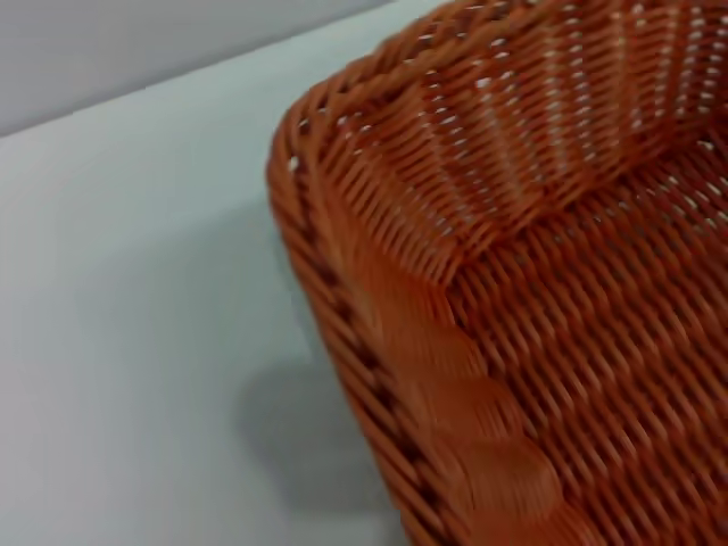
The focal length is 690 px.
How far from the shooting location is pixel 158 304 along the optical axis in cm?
32.0

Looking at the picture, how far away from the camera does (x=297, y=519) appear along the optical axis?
10.72 inches

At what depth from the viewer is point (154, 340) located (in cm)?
31.2

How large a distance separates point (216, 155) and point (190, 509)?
0.564ft

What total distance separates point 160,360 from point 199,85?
15.2 centimetres

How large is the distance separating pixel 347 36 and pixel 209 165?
106 millimetres

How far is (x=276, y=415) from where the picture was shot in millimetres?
292

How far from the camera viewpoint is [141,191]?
1.136ft

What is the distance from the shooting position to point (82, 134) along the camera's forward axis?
36.1 centimetres

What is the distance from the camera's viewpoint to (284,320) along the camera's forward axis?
31.1cm

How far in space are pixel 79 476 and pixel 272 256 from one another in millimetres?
124

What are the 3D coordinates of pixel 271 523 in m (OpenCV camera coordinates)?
(-0.033, 0.097, 0.272)

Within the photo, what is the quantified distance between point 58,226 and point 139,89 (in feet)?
0.275

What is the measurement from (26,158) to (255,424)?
187mm

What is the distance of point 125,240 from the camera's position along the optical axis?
335 mm

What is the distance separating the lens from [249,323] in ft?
1.021

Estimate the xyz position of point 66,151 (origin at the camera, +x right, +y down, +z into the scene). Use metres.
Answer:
(-0.148, -0.064, 0.357)

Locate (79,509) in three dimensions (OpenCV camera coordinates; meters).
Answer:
(-0.111, 0.093, 0.280)
